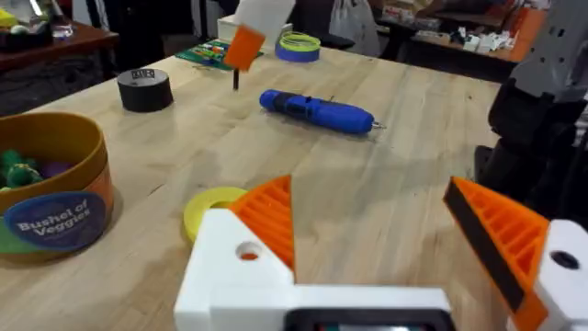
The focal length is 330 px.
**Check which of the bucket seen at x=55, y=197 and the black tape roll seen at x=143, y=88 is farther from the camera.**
The black tape roll

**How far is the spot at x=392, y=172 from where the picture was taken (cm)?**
49.3 cm

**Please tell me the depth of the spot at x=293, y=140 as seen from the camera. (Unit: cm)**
54.6 cm

